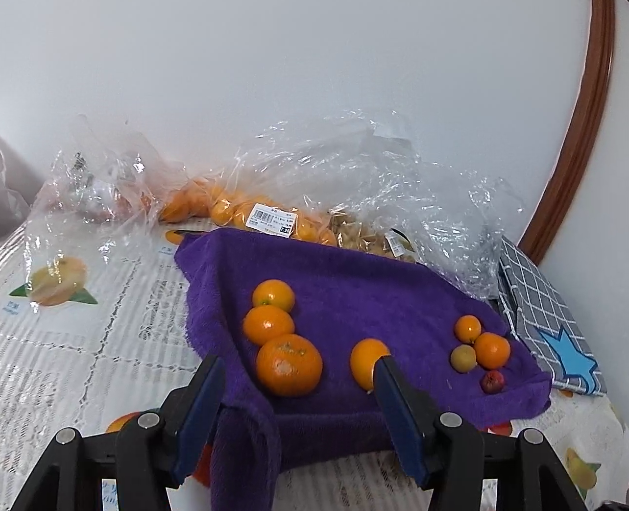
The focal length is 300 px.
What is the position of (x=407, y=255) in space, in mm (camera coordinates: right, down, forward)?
(125, -1, 391)

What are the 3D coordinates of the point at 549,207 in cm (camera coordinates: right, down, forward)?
(56.8, -12.9, 55.9)

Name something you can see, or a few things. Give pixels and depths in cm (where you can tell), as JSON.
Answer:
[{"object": "blue star", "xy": [572, 359]}, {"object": "purple towel", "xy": [353, 287], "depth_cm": 32.8}, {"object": "yellow-green fruit", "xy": [464, 359], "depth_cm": 24.5}, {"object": "tiny red fruit", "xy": [493, 381], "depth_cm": 22.8}]

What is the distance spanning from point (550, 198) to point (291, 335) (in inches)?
28.38

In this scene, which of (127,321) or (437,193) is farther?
(437,193)

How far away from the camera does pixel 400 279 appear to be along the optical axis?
1.162ft

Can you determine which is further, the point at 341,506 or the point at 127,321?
the point at 127,321

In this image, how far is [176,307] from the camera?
0.220m

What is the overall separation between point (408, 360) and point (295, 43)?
42.4 centimetres

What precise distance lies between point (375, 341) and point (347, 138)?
1.043ft

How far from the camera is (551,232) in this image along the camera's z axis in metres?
0.573

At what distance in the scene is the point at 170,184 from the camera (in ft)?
1.034

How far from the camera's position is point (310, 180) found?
41.9 centimetres

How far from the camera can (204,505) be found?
3.92 inches

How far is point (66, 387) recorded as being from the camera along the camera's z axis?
4.71 inches

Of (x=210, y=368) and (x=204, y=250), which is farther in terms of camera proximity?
(x=204, y=250)

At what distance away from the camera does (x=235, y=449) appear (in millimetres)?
105

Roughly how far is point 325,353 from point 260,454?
12.2 cm
